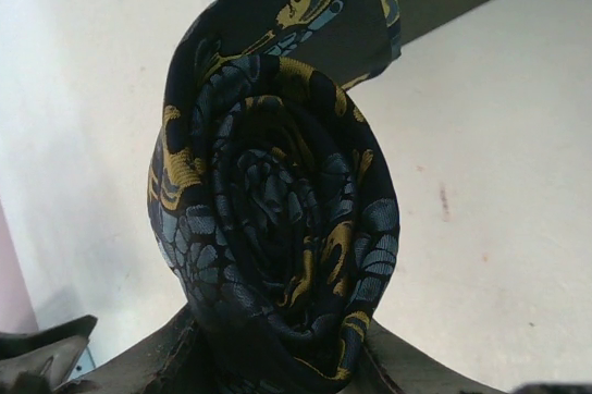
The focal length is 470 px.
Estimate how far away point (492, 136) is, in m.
0.253
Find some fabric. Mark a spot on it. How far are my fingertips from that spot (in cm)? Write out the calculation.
Where the fingertips would meet: pixel (272, 296), depth ~ 14.9 cm
Fabric: pixel (275, 209), depth ~ 11.3 cm
Ahead = object depth - fingertip depth = 11.3 - 14.9 = -3.6 cm
Right of the fingertips ~ 0.1 cm
Down from the fingertips ~ -2.5 cm
Straight-line distance = sqrt(ahead**2 + right**2 + down**2) = sqrt((-3.6)**2 + 0.1**2 + (-2.5)**2) = 4.4 cm
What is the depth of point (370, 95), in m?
0.297
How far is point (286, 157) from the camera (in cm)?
11.8
